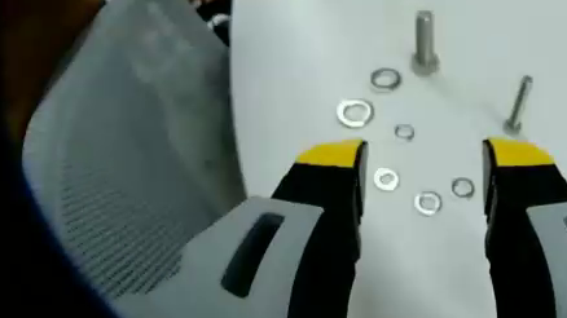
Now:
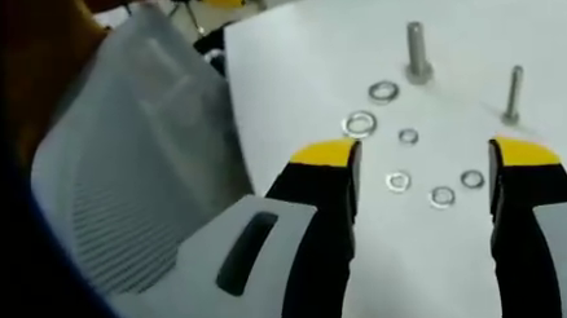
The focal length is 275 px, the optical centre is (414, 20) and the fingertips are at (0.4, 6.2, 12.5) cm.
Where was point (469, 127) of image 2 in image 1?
[468, 128]
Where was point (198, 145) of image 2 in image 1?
[194, 116]
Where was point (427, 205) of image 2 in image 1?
[414, 207]
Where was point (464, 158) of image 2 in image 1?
[458, 162]
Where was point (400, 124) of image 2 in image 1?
[398, 118]
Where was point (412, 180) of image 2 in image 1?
[401, 179]
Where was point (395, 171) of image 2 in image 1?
[385, 167]
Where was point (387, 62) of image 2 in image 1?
[393, 48]
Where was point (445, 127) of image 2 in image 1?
[445, 125]
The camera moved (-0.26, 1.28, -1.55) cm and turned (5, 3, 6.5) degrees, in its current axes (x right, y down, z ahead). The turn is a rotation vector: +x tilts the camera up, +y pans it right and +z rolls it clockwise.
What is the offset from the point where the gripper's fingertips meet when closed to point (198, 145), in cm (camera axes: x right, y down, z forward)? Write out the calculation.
Same point in image 1: (194, 116)
Lens distortion: significant, but it mostly cancels in the depth
Without the rotation = (194, 116) rotated by (-5, -3, -6.5) degrees = (175, 177)
Parallax in y = 177 − 145 = 32 px
Pixels from centre = 177 − 20 = 157 px
Depth = (focal length × move down − pixels from centre × move ahead) / parallax = (275 × 1.28 − 157 × (-1.55)) / 32 = (352 − (-243.35)) / 32 = 595.35 / 32 = 18.6 cm
Right of the camera ≈ -21.3 cm
Down from the camera ≈ 12.3 cm
From the fingertips = (right, down, depth) − fingertips = (-21.3, 12.3, 18.6) − (0.4, 6.2, 12.5) = (-21.7, 6.1, 6.1) cm
Is that point where the fingertips would close? no
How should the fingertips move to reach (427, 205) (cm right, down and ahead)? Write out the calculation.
Same point in image 1: (414, 207)
Lens distortion: too large to triangulate
Depth by eye ≈ 16.5 cm
Right of the camera ≈ 0.9 cm
Down from the camera ≈ 13.3 cm
From the fingertips = (right, down, depth) − fingertips = (0.9, 13.3, 16.5) − (0.4, 6.2, 12.5) = (0.5, 7.1, 4.0) cm
Is that point where the fingertips would close? no
